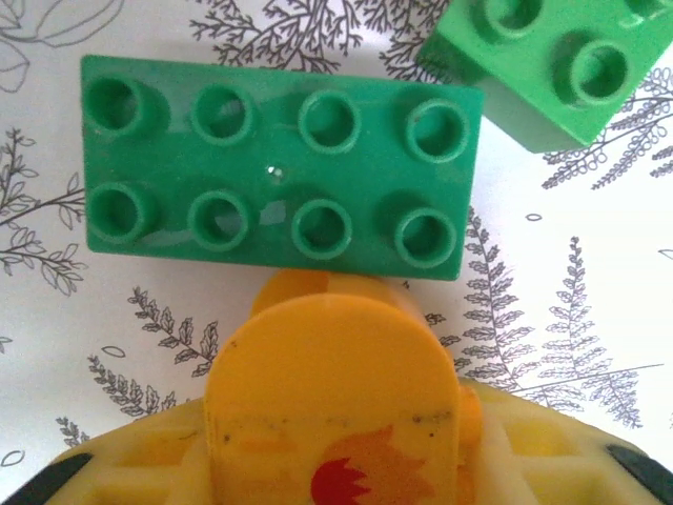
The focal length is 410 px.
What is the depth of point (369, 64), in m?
0.081
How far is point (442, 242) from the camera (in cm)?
6.7
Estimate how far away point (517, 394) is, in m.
0.094
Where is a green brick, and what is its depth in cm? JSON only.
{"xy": [216, 163], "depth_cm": 6.5}
